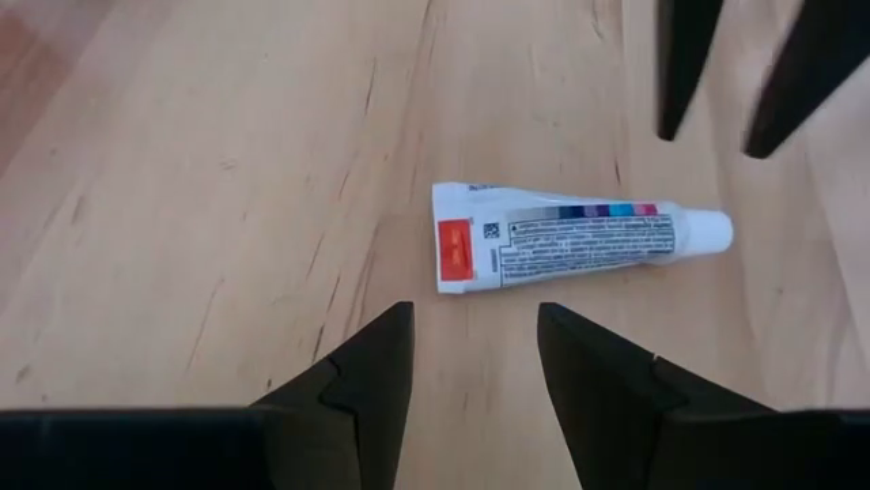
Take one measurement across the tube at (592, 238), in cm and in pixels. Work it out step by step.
Physical size: about 10.1 cm
Edges: (435, 238), (732, 238)
Size in pixels = 732 - 435 = 297 px
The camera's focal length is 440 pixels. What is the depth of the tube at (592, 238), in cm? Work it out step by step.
Distance from the camera = focal length * physical size / size in pixels = 440 * 10.1 / 297 = 15.0 cm
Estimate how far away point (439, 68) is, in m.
0.18
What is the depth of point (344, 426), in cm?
5.6
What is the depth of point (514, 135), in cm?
17.1
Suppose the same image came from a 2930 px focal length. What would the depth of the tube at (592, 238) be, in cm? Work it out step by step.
Distance from the camera = focal length * physical size / size in pixels = 2930 * 10.1 / 297 = 99.6 cm
